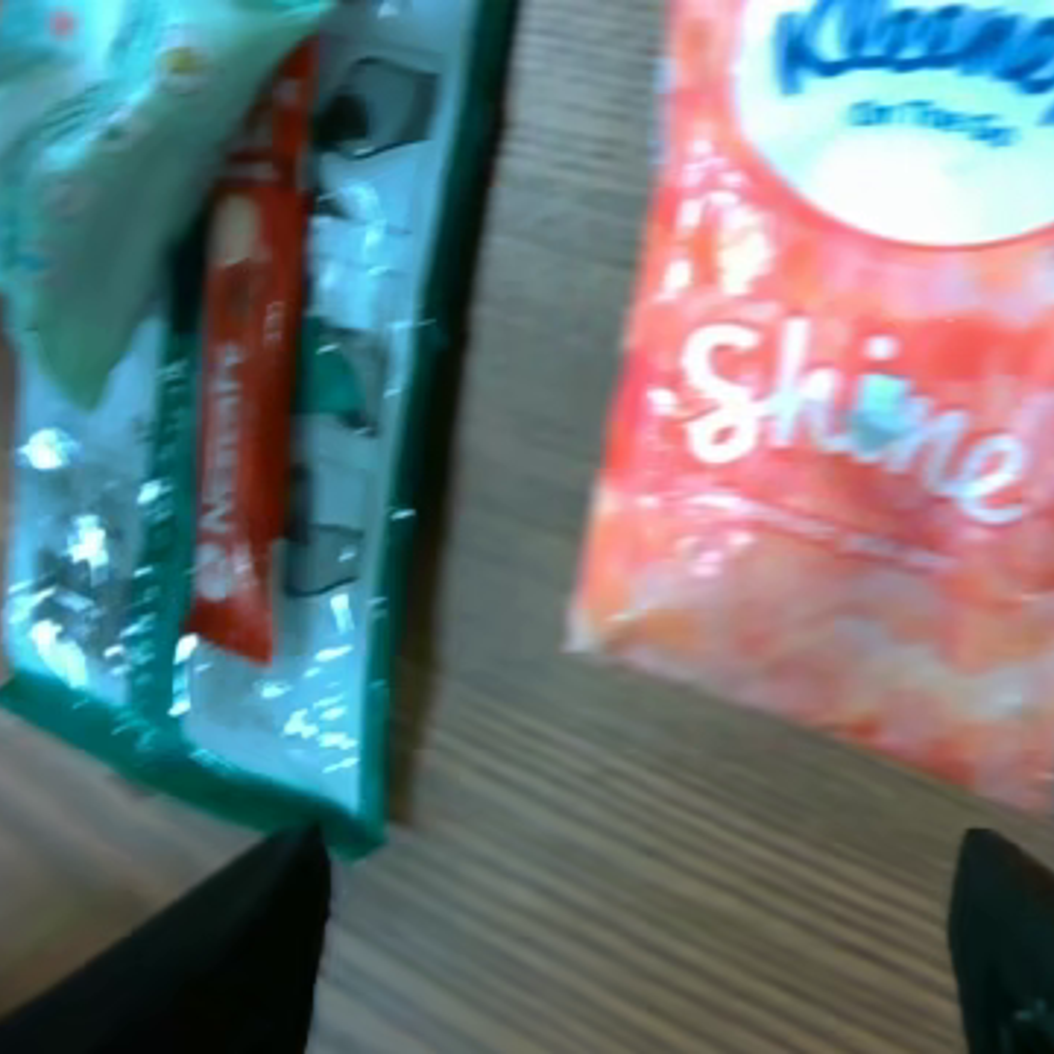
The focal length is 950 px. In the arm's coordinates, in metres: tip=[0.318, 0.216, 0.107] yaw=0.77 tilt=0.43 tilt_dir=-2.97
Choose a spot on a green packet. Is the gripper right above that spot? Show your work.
Green packet: pixel (253, 742)
Spot straight below the gripper: (836, 590)
Error right in the picture ≈ -0.155 m
Error up in the picture ≈ -0.057 m
Picture right, in the arm's axes = (cos(yaw), sin(yaw)) = (cos(0.77), sin(0.77)) = (0.718, 0.696)
Picture up, in the arm's axes = (-sin(yaw), cos(yaw)) = (-0.696, 0.718)
Move = error right × picture right + error up × picture up = -0.155 × (0.718, 0.696) + (-0.057) × (-0.696, 0.718) = (-0.072, -0.149) m
Goal = tip + move = (0.318, 0.216) + (-0.072, -0.149) = (0.246, 0.067) m
Distance to move = √((-0.072)² + (-0.149)²) = 0.165 m
Lined up (within 0.02 m)? 0.165 ≥ 0.02, so no
